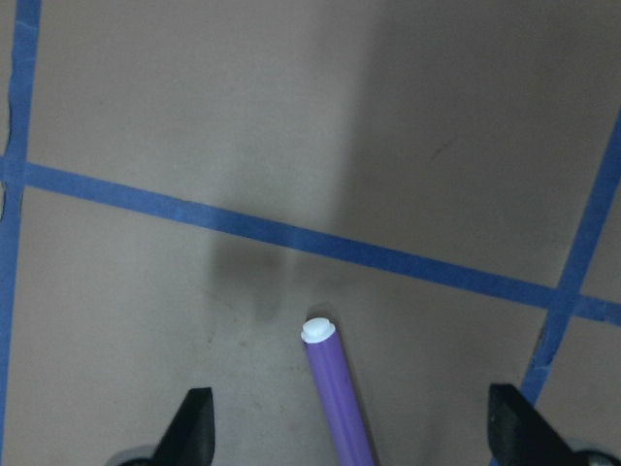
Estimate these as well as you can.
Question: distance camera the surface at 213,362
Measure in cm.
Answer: Close to 20.8 cm.

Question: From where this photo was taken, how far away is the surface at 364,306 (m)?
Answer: That's 0.200 m.

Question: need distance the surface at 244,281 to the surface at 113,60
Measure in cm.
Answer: They're about 10.4 cm apart.

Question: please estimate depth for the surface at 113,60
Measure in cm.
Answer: 17.9 cm, roughly.

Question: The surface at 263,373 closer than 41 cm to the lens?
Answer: Yes

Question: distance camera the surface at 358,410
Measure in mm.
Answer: 204 mm or so.

